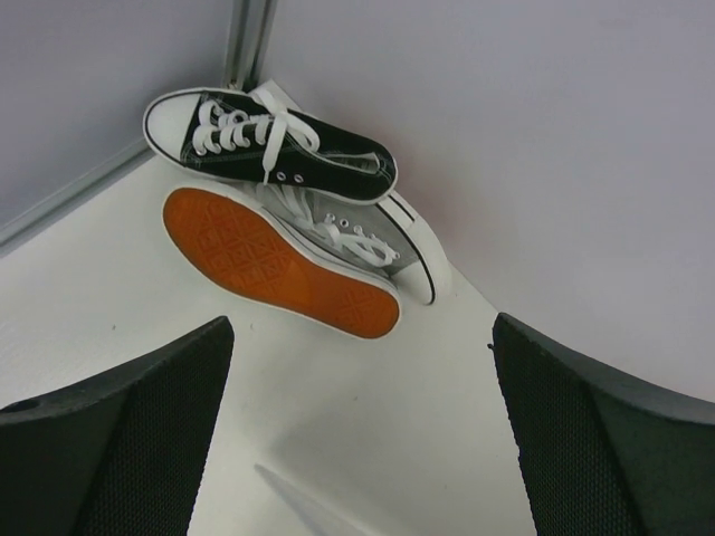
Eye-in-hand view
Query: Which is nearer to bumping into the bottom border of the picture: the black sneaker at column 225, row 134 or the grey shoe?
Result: The grey shoe.
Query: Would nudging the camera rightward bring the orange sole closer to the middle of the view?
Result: No.
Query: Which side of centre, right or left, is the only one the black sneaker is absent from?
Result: Right.
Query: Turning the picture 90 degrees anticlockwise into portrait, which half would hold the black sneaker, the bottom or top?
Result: Bottom.
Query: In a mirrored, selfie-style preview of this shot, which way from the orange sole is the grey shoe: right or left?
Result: Left.
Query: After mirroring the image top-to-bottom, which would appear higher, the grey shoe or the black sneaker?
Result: The grey shoe.
